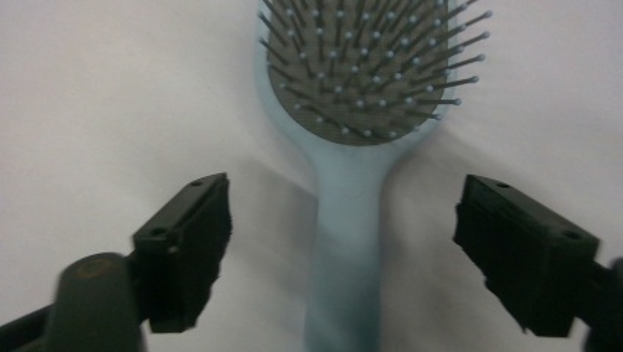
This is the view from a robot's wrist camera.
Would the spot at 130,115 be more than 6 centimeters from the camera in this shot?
Yes.
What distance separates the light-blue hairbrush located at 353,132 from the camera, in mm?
I'd say 91 millimeters.
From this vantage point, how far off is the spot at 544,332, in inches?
2.7 inches or so.
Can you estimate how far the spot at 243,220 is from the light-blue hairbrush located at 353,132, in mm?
Around 56 millimeters.
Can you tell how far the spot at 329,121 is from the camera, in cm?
The camera is 9.1 centimeters from the spot at 329,121.
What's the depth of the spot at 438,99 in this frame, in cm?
Roughly 9.2 centimeters.
